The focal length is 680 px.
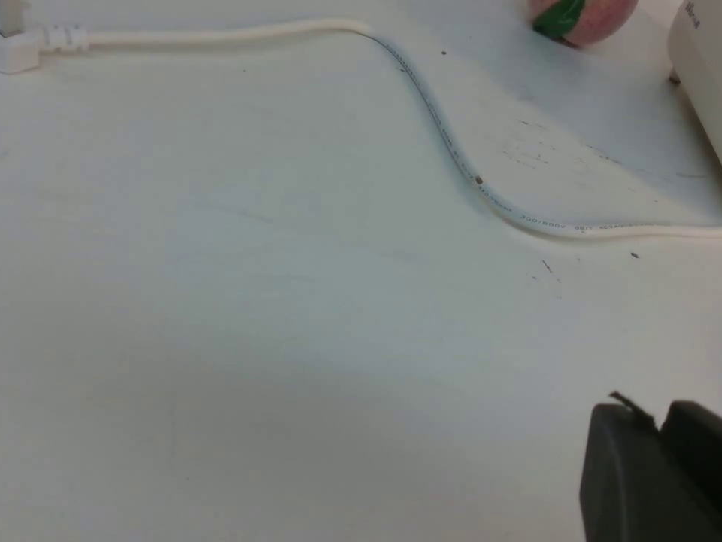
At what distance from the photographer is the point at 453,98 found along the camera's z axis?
399 millimetres

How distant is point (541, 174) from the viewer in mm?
374

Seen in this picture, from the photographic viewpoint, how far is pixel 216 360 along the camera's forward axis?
0.743 ft

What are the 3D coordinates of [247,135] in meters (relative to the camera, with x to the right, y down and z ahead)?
(-0.052, -0.062, 0.314)

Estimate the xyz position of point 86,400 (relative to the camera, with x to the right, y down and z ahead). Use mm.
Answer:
(-81, 38, 203)

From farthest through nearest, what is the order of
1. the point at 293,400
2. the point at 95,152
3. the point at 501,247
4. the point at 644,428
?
the point at 501,247 → the point at 95,152 → the point at 293,400 → the point at 644,428

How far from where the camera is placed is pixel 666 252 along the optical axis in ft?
1.19

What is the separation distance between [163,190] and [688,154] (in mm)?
351

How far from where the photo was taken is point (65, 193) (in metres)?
0.26

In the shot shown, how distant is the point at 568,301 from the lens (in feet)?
1.01

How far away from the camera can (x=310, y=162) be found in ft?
1.03

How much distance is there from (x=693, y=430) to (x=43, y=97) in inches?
10.88

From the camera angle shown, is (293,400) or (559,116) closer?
(293,400)

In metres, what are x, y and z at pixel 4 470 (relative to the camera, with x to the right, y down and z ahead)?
(-0.094, 0.053, 0.183)

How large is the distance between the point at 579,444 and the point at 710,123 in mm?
287

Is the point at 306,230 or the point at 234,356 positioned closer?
the point at 234,356

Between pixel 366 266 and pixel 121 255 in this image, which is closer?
pixel 121 255

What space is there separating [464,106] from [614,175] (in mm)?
98

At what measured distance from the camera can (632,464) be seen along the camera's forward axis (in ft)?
0.31

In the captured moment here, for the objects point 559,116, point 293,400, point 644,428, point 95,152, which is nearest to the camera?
point 644,428

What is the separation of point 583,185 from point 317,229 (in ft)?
0.58

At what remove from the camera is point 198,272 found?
9.82 inches

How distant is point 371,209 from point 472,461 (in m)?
0.12
